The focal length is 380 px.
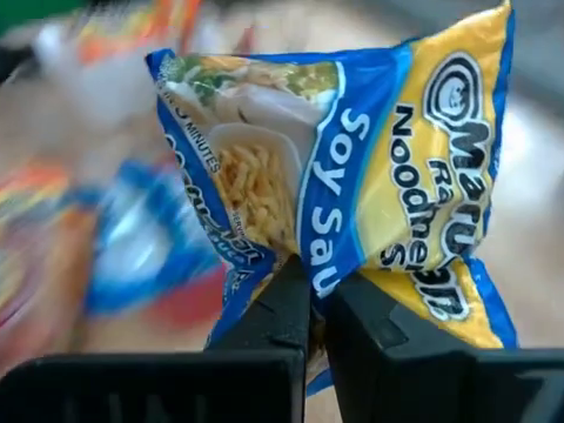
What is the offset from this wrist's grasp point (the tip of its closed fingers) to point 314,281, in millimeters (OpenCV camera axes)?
(-4, -2, -21)

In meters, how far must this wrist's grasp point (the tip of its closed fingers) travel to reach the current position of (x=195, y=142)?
0.052

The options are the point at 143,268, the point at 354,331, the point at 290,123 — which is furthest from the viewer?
the point at 143,268

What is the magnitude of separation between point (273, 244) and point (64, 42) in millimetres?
486

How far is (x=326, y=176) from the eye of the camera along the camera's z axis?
91mm

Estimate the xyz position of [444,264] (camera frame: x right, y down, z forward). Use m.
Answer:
(0.046, 0.015, 0.107)

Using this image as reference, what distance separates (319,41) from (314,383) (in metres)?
0.542

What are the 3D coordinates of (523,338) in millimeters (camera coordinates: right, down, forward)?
(172, 91, 270)

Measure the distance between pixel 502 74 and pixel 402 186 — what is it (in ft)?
0.140

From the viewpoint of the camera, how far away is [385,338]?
6.2 cm

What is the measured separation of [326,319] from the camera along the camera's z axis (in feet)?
0.300

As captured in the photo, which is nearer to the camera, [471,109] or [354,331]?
[354,331]

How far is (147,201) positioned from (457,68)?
22.2 cm

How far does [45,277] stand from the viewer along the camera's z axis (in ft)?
1.006

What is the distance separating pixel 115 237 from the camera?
248 millimetres

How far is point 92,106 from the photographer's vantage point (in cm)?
45.5

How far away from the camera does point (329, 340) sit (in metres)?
0.091

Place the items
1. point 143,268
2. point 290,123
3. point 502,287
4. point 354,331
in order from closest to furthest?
point 354,331, point 290,123, point 143,268, point 502,287

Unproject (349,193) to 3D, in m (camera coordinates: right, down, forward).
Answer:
(0.016, -0.004, 0.093)

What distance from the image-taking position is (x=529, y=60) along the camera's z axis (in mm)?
464

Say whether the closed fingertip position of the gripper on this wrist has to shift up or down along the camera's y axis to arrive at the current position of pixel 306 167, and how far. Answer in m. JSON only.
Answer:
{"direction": "up", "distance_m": 0.029}

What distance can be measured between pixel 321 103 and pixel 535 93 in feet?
1.505

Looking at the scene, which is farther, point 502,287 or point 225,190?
point 502,287

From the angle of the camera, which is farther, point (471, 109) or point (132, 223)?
point (132, 223)

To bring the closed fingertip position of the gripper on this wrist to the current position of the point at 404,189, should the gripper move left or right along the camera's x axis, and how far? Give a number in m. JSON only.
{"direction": "right", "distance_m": 0.020}

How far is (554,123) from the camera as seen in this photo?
40.1 centimetres

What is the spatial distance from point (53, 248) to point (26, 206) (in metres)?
0.065
